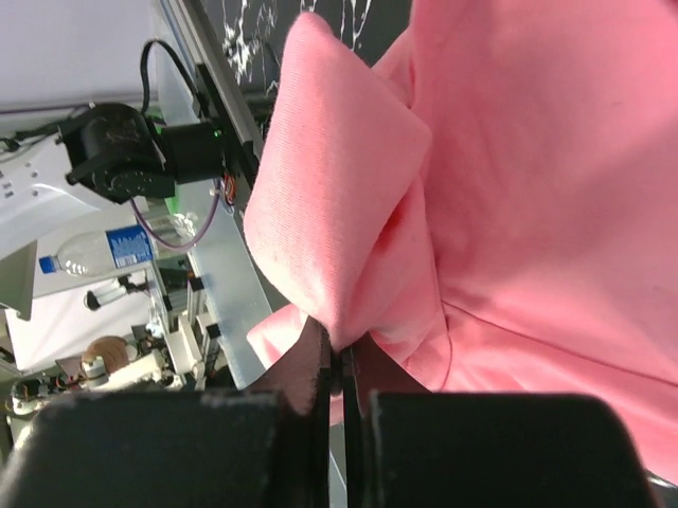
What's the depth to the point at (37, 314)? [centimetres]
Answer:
279.0
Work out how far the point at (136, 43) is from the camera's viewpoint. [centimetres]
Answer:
64.6
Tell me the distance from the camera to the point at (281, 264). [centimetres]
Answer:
11.5
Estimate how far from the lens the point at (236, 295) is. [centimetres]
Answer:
63.0
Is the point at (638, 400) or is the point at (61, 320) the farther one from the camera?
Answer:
point at (61, 320)
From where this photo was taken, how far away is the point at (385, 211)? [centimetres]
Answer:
11.8
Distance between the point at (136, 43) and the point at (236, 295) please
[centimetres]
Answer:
42.8
